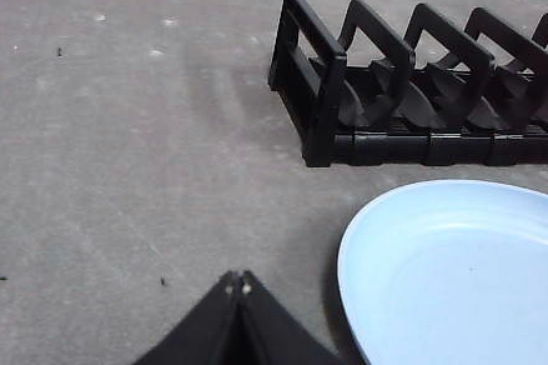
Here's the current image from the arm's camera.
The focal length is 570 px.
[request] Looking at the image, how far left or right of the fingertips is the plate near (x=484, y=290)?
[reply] right 12.7 centimeters
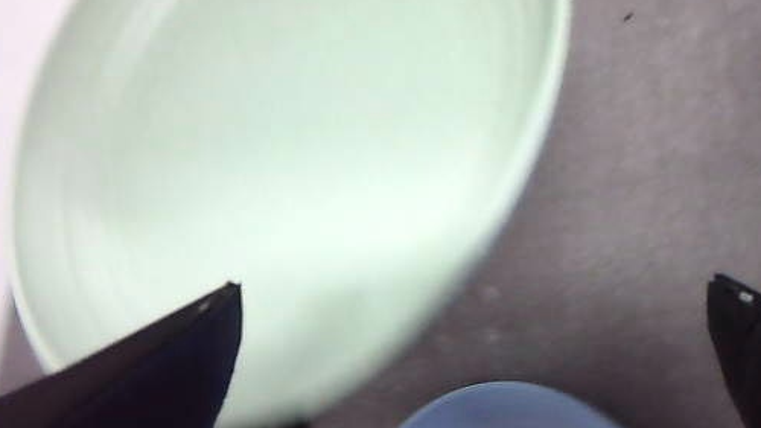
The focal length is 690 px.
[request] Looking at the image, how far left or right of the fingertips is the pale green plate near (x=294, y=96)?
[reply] left 6.5 centimeters
